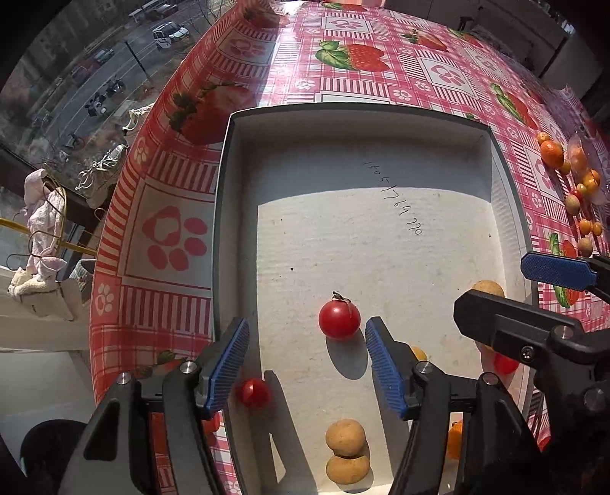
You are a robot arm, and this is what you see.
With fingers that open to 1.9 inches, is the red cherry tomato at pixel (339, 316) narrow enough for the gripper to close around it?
Yes.
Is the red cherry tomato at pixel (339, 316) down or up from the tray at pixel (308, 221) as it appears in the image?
Down.
